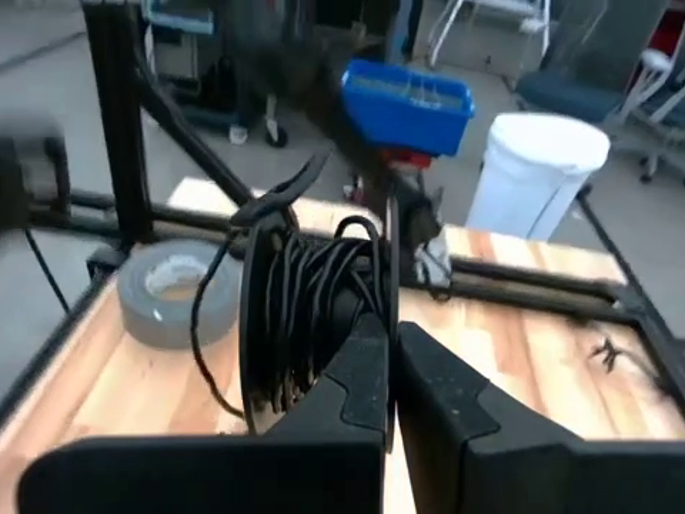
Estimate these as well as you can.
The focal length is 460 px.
[INFO] the spot at pixel (631,397) z-depth: 0.561m.
[INFO] distance camera to the spot at pixel (493,289): 0.658m.
[INFO] estimated depth of the spot at pixel (30,32): 3.273m.
[INFO] the spot at pixel (200,401) distance to camera: 0.470m.
[INFO] the spot at pixel (26,213) camera distance: 0.241m.
[INFO] farther from lens, the spot at pixel (336,266) or the spot at pixel (371,119): The spot at pixel (371,119).
